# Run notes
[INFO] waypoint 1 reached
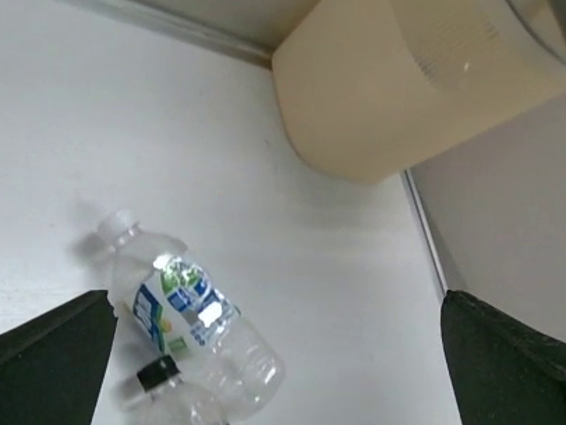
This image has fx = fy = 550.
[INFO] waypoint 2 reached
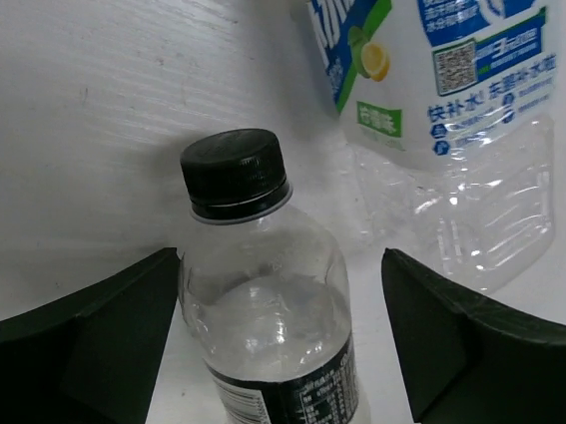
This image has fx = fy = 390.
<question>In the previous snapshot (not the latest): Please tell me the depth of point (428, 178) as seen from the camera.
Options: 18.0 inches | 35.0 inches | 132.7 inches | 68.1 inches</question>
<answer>35.0 inches</answer>
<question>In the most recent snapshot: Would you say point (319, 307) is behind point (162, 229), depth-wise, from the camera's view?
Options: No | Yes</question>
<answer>No</answer>
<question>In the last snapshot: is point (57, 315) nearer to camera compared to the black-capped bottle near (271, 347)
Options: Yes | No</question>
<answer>Yes</answer>
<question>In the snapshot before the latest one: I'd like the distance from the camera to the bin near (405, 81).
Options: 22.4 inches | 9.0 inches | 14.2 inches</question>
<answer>22.4 inches</answer>
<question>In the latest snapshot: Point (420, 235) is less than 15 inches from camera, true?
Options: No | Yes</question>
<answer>Yes</answer>
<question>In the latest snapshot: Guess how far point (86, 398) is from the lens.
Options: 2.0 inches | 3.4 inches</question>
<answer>3.4 inches</answer>
